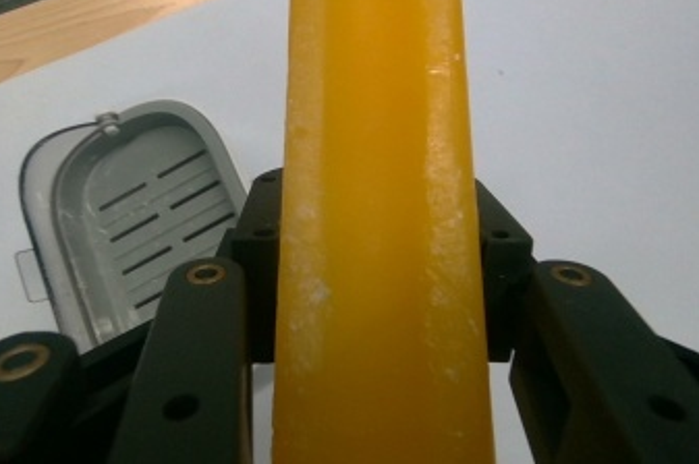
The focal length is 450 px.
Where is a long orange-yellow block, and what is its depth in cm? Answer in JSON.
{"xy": [380, 402], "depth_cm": 6.8}
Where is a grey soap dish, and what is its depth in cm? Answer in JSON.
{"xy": [133, 193], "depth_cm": 20.4}
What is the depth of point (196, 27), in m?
0.269
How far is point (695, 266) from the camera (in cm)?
25.7
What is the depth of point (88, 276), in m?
0.194
